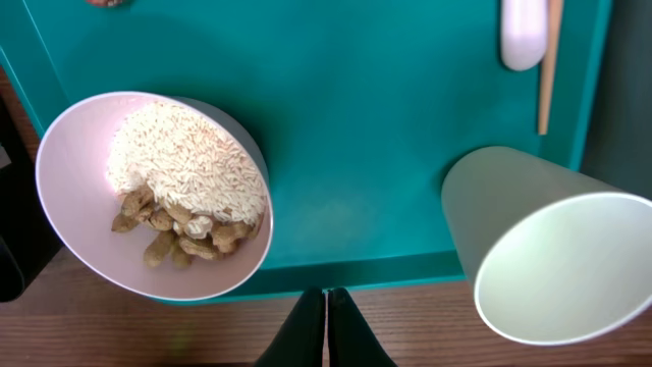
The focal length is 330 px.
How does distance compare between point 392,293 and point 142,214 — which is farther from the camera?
point 392,293

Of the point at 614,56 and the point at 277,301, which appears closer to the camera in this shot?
the point at 614,56

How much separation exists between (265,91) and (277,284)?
0.432 ft

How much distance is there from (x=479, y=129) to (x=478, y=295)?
99 mm

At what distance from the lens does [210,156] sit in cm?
18.3

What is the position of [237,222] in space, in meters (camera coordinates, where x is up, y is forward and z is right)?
(-0.023, 0.199, -0.054)

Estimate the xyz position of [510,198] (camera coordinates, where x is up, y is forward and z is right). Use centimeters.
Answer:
(-0.6, 13.6, 7.6)

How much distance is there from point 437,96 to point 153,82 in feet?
0.525

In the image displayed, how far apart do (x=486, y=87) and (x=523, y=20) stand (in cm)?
3.5

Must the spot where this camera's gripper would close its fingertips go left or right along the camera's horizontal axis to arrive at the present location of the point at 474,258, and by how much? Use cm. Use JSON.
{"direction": "right", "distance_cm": 6.2}

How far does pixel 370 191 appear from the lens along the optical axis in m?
0.211

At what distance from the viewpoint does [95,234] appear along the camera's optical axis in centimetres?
18.9

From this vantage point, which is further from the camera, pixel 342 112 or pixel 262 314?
pixel 262 314

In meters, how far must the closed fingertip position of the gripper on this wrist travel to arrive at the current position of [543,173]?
0.112

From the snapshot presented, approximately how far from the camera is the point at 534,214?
119 millimetres

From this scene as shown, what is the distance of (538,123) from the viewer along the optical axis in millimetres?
188

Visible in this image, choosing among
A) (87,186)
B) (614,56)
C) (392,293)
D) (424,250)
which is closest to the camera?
(614,56)

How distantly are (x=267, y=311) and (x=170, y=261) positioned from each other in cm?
9.1

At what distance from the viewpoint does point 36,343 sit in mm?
286

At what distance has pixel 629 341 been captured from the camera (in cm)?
26.1

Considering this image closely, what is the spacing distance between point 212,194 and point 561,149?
0.200 metres

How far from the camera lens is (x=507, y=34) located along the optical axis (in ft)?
0.541

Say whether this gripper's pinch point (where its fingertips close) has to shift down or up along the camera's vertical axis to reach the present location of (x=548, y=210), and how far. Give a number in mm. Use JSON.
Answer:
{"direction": "up", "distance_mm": 24}

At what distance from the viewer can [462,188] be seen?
0.175 m

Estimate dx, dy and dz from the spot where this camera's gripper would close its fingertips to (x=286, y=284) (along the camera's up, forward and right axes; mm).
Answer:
(-37, 137, -27)

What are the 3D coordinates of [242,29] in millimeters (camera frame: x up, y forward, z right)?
(82, 173, -44)

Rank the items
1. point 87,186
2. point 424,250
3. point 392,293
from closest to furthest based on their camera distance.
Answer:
point 87,186 → point 424,250 → point 392,293
